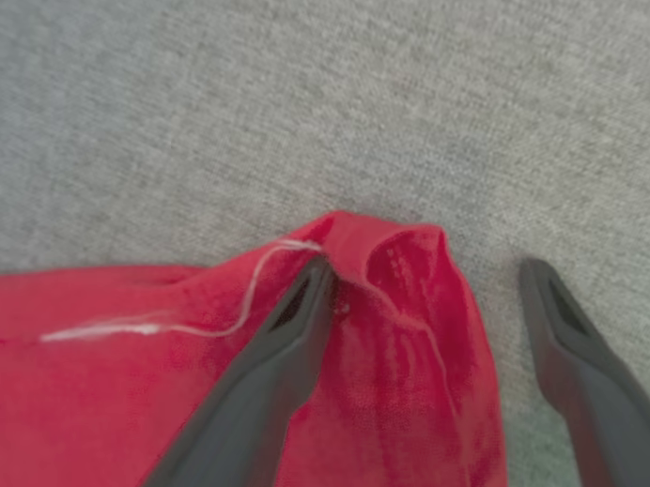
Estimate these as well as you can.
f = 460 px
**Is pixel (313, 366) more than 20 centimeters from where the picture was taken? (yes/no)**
No

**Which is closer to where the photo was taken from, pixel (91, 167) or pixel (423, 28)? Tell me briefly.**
The nearer to the camera, of pixel (91, 167) and pixel (423, 28), is pixel (423, 28).

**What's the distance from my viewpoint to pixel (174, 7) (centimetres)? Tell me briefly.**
Pixel (174, 7) lies at roughly 10.3 centimeters from the camera.

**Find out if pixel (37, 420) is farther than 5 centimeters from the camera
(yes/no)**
Yes

